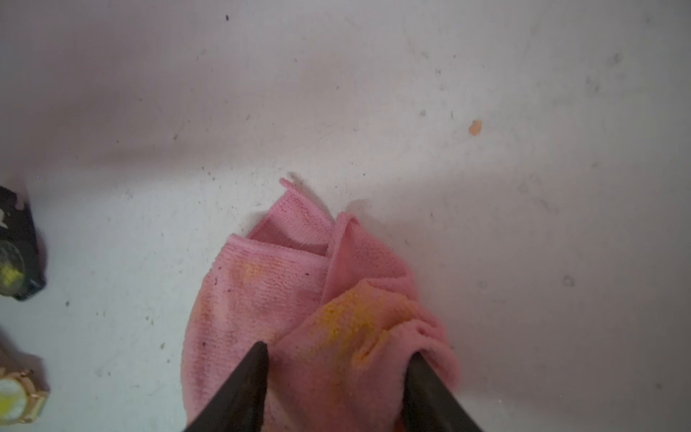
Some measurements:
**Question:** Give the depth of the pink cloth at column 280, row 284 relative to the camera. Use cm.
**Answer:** around 12.7 cm

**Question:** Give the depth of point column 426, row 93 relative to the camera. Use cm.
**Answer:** around 12.8 cm

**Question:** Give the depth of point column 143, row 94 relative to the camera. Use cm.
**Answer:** around 17.6 cm

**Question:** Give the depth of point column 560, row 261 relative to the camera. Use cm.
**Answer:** around 10.7 cm

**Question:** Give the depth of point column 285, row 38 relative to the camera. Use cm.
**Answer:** around 15.2 cm

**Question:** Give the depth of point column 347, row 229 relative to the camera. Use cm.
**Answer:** around 12.4 cm

